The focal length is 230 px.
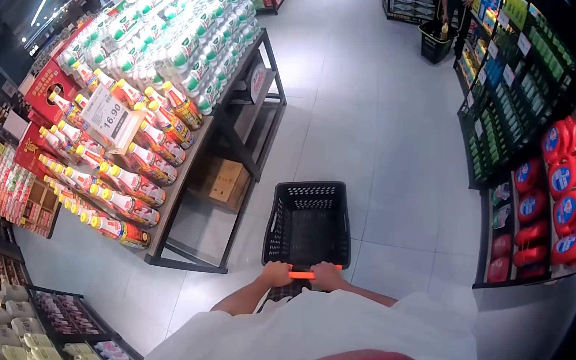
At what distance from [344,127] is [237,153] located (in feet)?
3.16

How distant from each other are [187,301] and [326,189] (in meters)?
1.34

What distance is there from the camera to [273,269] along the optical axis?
67.7 centimetres

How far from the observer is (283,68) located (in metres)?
2.41

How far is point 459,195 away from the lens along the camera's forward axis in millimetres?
1456

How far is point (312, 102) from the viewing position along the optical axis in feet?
6.72

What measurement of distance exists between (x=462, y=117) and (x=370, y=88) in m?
1.01

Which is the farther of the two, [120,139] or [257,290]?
[120,139]

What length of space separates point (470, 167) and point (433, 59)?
1379 millimetres

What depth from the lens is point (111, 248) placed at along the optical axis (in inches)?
62.60

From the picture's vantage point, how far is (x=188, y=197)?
1.69 m

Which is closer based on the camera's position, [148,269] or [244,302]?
[244,302]

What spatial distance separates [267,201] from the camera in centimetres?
175.5

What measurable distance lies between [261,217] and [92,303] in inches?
90.04

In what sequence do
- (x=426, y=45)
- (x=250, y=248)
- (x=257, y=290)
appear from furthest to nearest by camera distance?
(x=426, y=45) > (x=250, y=248) > (x=257, y=290)

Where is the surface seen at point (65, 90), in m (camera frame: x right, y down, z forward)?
(-1.375, -0.544, 0.806)

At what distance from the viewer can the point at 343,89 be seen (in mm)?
2045

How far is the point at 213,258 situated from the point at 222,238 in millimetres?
166

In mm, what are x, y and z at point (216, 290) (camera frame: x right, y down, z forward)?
(-500, 821, 1464)

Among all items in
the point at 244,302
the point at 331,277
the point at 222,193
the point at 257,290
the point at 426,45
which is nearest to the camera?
the point at 244,302

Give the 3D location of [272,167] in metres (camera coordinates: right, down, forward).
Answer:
(-0.126, -0.107, 1.874)

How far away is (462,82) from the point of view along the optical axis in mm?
1829

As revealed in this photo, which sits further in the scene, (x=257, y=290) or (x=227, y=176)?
(x=227, y=176)
